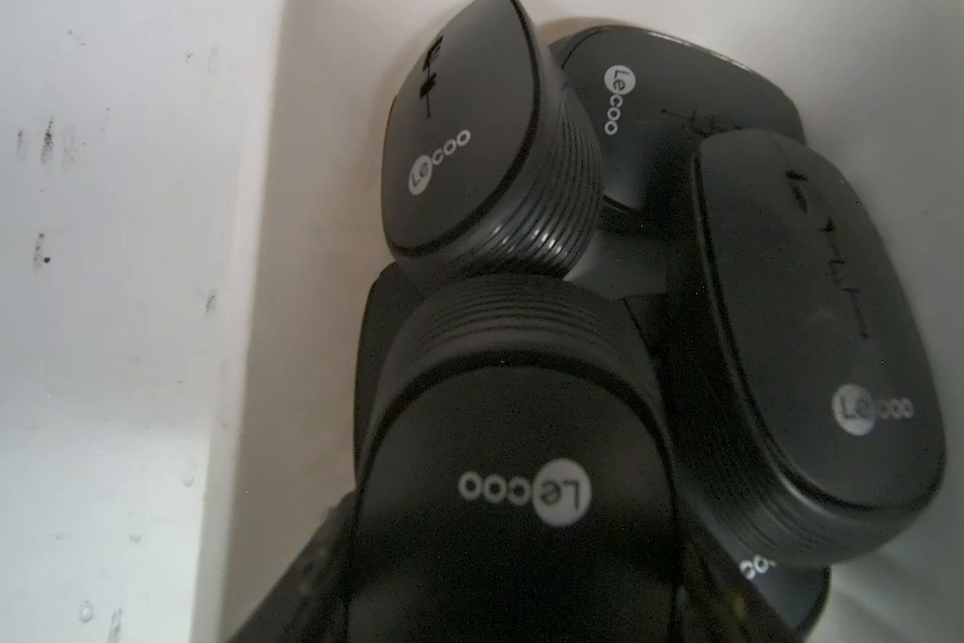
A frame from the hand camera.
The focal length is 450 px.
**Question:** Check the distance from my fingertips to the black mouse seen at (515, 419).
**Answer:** 3.5cm, roughly.

